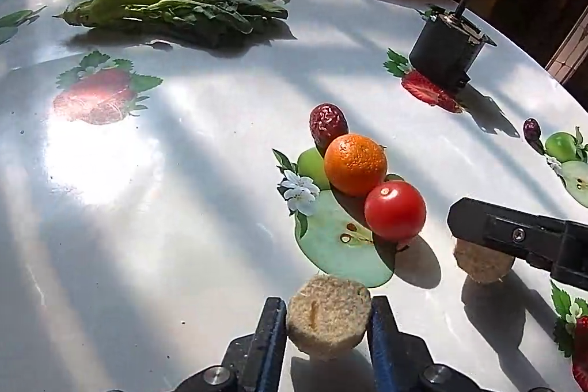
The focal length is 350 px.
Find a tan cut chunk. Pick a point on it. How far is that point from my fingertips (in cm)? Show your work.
Where the fingertips would meet: pixel (326, 306), depth ≈ 13.1 cm
Tan cut chunk: pixel (325, 318), depth ≈ 10.6 cm
Ahead = object depth − fingertip depth = 10.6 − 13.1 = -2.5 cm
Right of the fingertips ≈ 0.0 cm
Down from the fingertips ≈ -0.3 cm
Straight-line distance = √(ahead² + right² + down²) = √((-2.5)² + 0.0² + (-0.3)²) = 2.5 cm
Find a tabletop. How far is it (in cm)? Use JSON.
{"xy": [98, 229], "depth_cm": 13.7}
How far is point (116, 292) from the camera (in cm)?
12.5
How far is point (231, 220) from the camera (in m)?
0.16
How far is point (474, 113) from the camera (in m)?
0.30
